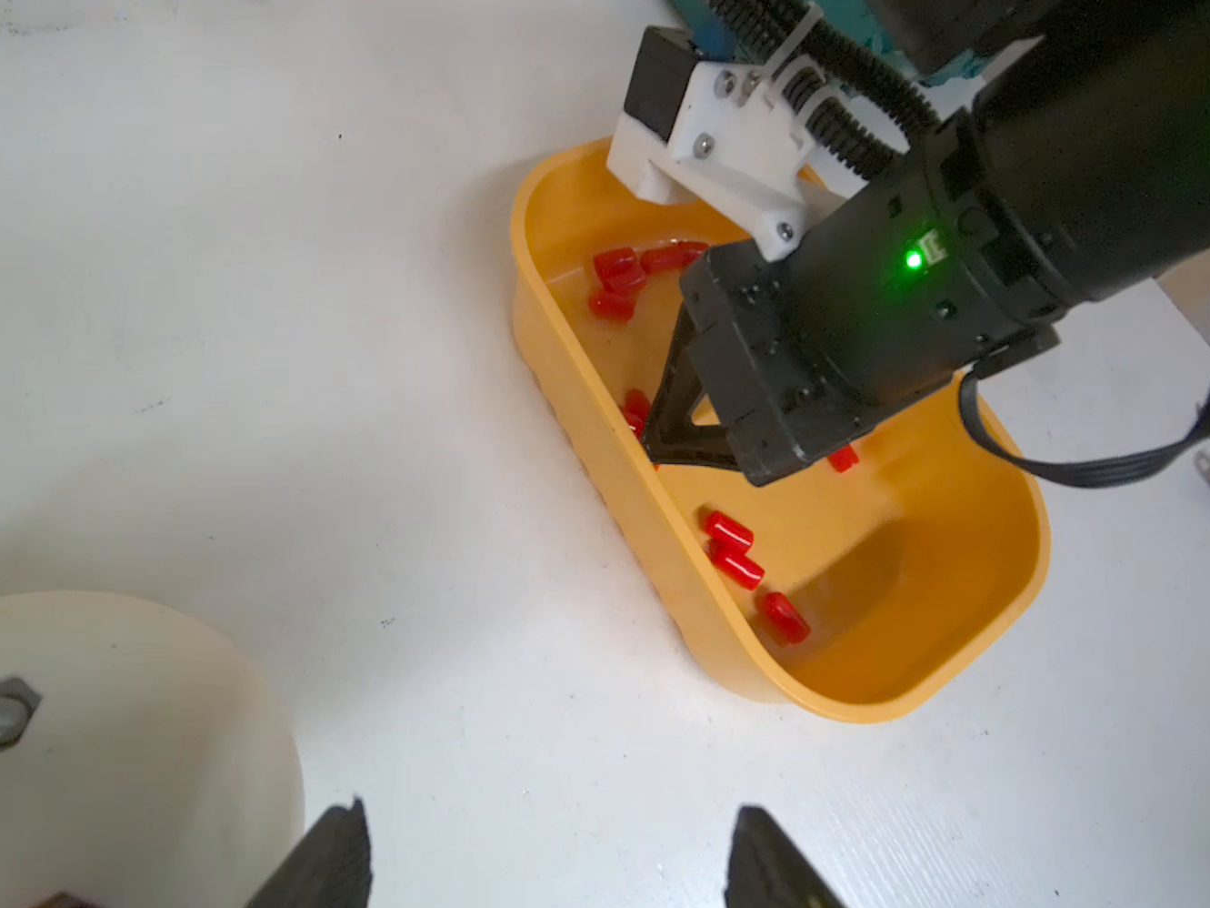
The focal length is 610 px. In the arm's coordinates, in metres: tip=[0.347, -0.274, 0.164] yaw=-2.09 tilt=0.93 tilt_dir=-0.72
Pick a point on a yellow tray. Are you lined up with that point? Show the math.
Yellow tray: pixel (905, 546)
Going straight down, the gripper lands at: (450, 815)
Error right in the image: about 0.215 m
Error up in the image: about 0.110 m
Image right, in the arm's axes = (cos(yaw), sin(yaw)) = (cos(-2.09), sin(-2.09)) = (-0.496, -0.868)
Image up, in the arm's axes = (-sin(yaw), cos(yaw)) = (0.868, -0.496)
Move = error right * image right + error up * image up = 0.215 * (-0.496, -0.868) + 0.110 * (0.868, -0.496) = (-0.011, -0.241) m
New position = tip + move = (0.347, -0.274) + (-0.011, -0.241) = (0.336, -0.515) m
Length of the move = sqrt((-0.011)^2 + (-0.241)^2) = 0.241 m
Lined up (within 0.02 m)? 0.241 >= 0.02, so no
